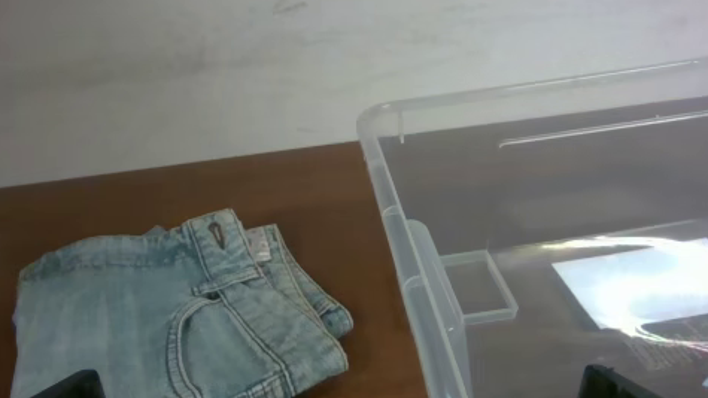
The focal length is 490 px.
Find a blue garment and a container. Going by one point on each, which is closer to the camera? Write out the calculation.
Blue garment: at (163, 309), depth ≈ 34.2 cm
Container: at (601, 199), depth ≈ 38.1 cm
Compare the depths: 34.2 < 38.1
Closer to the camera: blue garment
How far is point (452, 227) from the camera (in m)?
0.387
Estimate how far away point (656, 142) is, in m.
0.359
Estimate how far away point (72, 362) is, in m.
0.302
